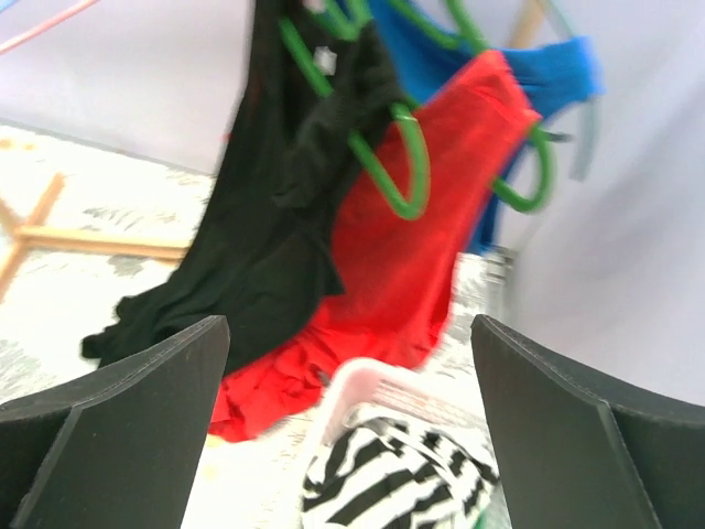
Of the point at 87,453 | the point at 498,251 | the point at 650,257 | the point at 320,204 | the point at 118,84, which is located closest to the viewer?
the point at 87,453

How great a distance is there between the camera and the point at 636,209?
1.515 feet

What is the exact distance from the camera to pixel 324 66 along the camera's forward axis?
38.3cm

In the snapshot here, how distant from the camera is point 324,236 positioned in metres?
0.41

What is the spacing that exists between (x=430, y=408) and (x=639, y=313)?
242 millimetres

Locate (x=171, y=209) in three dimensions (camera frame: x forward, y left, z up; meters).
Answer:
(0.722, 0.304, 0.100)

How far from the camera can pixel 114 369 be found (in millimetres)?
95

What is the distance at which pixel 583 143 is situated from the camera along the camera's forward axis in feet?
1.99

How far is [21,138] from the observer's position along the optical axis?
76.2 cm

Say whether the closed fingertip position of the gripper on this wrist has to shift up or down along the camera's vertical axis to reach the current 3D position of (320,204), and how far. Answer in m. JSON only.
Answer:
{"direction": "up", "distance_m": 0.077}

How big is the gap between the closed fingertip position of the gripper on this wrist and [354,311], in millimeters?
415

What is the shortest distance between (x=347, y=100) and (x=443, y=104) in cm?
8.9

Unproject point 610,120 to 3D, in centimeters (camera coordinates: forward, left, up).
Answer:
(55.7, -33.6, 19.3)

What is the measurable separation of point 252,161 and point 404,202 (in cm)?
23.7

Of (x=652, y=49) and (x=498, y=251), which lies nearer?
(x=652, y=49)

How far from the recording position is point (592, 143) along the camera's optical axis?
0.58 m

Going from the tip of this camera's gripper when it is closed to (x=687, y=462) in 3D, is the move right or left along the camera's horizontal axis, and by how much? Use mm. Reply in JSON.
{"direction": "right", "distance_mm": 43}

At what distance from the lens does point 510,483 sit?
11.3 cm

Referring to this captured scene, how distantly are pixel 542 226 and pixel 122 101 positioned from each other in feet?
2.33

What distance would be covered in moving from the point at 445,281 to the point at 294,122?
224 mm

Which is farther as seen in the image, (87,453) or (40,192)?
(40,192)

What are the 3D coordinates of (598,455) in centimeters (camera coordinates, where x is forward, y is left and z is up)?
(7.2, -4.1, -3.1)

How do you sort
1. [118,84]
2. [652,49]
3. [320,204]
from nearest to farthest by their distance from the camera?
[320,204] < [652,49] < [118,84]

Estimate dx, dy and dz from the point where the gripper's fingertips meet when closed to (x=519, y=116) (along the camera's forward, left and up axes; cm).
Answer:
(17.4, -12.7, 13.4)

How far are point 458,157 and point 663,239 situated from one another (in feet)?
0.72

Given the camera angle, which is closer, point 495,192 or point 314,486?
point 495,192

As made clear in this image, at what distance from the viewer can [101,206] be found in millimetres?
704
